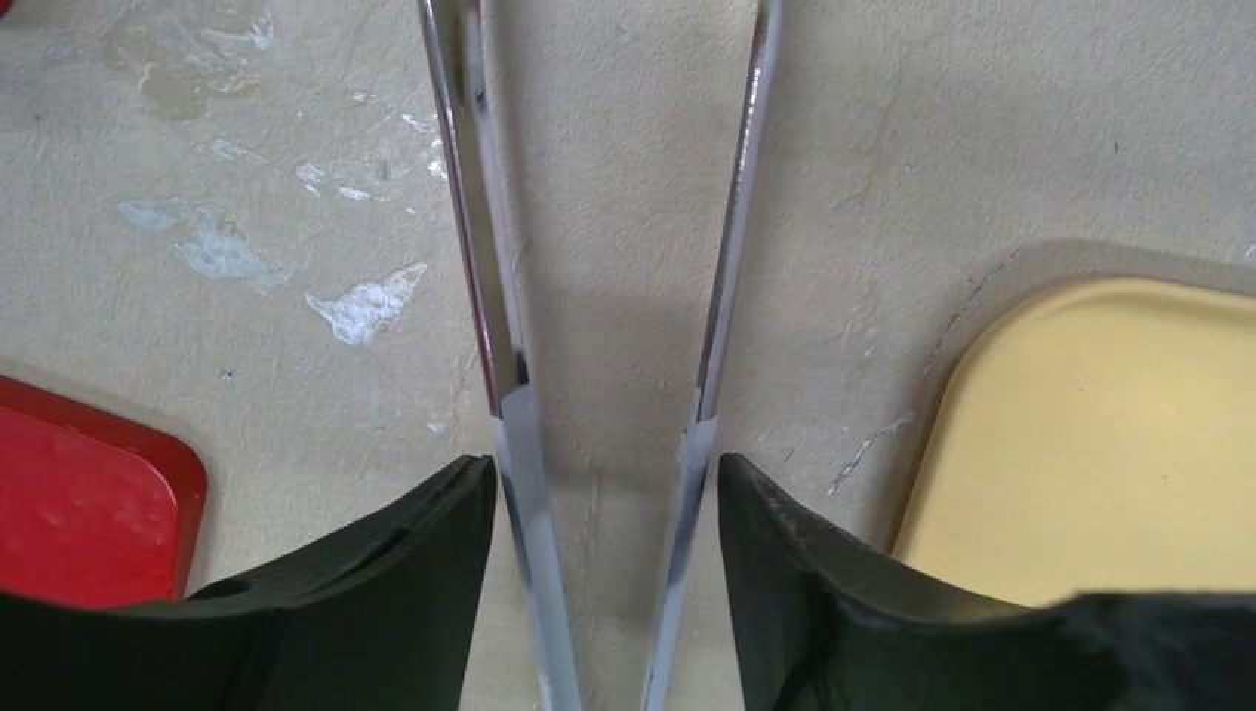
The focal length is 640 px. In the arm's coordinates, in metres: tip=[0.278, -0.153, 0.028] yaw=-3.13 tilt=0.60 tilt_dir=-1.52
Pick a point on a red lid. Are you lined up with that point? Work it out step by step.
Red lid: at (102, 480)
Going straight down, the gripper lands at: (608, 445)
Offset right in the picture ≈ -0.133 m
Offset up in the picture ≈ -0.011 m
Picture right, in the arm's axes = (cos(yaw), sin(yaw)) = (cos(-3.13), sin(-3.13)) = (-1.000, -0.012)
Picture up, in the arm's axes = (-sin(yaw), cos(yaw)) = (0.012, -1.000)
Move = offset right × picture right + offset up × picture up = -0.133 × (-1.000, -0.012) + (-0.011) × (0.012, -1.000) = (0.133, 0.013) m
Goal = tip + move = (0.278, -0.153) + (0.133, 0.013) = (0.411, -0.140) m
Distance to move = √(0.133² + 0.013²) = 0.134 m
Lined up (within 0.02 m)? 0.134 ≥ 0.02, so no
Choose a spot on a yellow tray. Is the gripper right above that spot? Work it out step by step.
Yellow tray: at (1083, 492)
Going straight down, the gripper lands at: (608, 445)
Offset right in the picture ≈ 0.122 m
Offset up in the picture ≈ -0.010 m
Picture right, in the arm's axes = (cos(yaw), sin(yaw)) = (cos(-3.13), sin(-3.13)) = (-1.000, -0.012)
Picture up, in the arm's axes = (-sin(yaw), cos(yaw)) = (0.012, -1.000)
Move = offset right × picture right + offset up × picture up = 0.122 × (-1.000, -0.012) + (-0.010) × (0.012, -1.000) = (-0.122, 0.009) m
Goal = tip + move = (0.278, -0.153) + (-0.122, 0.009) = (0.156, -0.144) m
Distance to move = √((-0.122)² + 0.009²) = 0.122 m
Lined up (within 0.02 m)? 0.122 ≥ 0.02, so no
